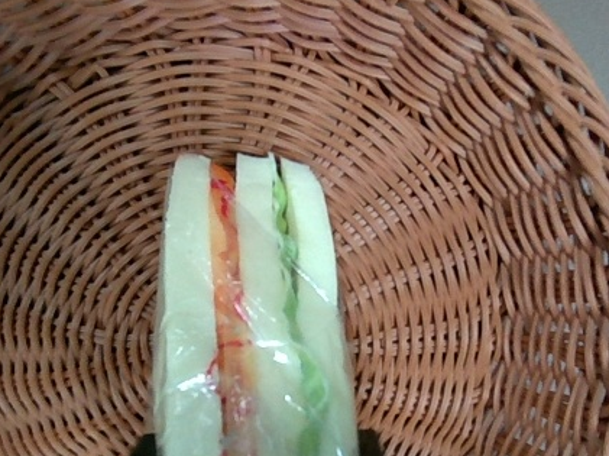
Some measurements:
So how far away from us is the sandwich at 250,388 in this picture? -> The sandwich at 250,388 is at a depth of 14.2 cm.
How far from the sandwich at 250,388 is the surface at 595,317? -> The 3D distance between the surface at 595,317 and the sandwich at 250,388 comes to 11.4 cm.
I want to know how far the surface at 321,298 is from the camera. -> The depth of the surface at 321,298 is 15.9 cm.
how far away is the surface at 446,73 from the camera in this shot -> The distance from the camera to the surface at 446,73 is 18.1 cm.
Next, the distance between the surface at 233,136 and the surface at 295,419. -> The vector from the surface at 233,136 to the surface at 295,419 has a length of 10.6 cm.
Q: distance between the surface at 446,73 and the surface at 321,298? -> The surface at 321,298 lies at a distance from the surface at 446,73 of about 8.4 cm.
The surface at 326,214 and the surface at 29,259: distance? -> The vector from the surface at 326,214 to the surface at 29,259 has a length of 11.3 cm.
